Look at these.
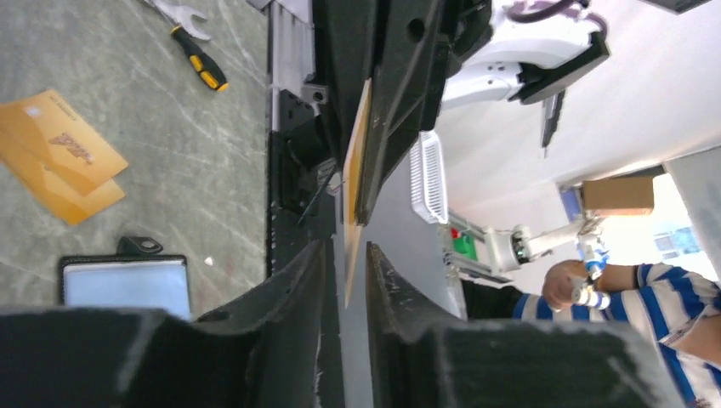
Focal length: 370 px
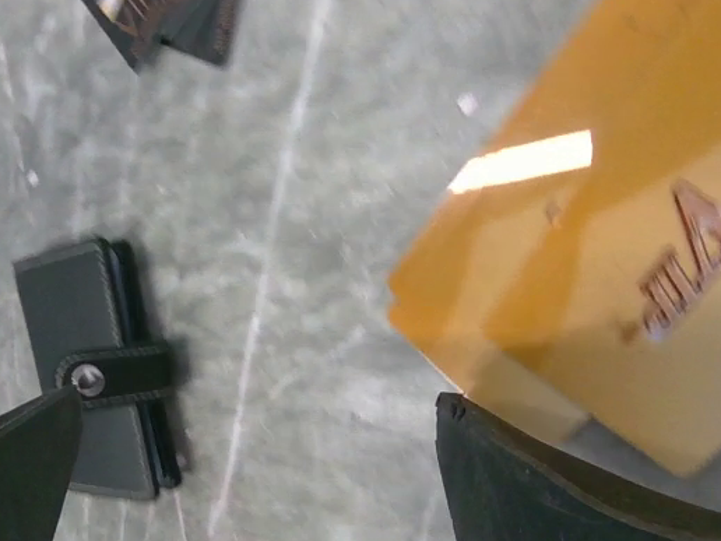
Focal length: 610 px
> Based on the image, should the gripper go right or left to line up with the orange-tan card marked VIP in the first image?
left
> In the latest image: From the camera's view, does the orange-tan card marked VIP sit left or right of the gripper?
right
